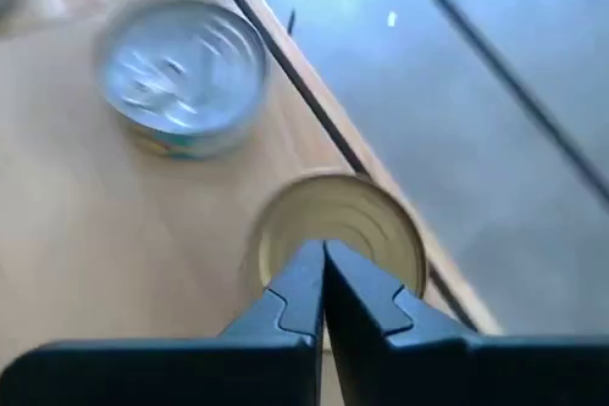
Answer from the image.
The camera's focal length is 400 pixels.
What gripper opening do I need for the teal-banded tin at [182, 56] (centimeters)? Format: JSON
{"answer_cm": 8.6}

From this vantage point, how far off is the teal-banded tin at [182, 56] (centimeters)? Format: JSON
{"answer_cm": 20.1}

